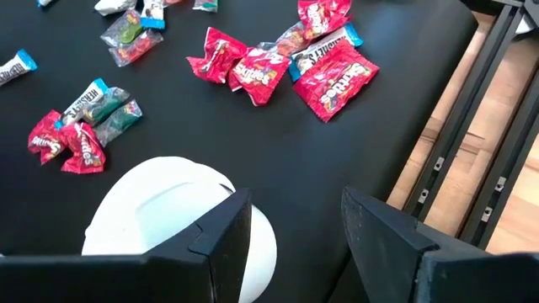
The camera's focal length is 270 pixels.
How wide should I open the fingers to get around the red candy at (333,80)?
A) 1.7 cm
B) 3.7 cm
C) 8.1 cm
C)
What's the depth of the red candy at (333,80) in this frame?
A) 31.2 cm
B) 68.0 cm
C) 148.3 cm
A)
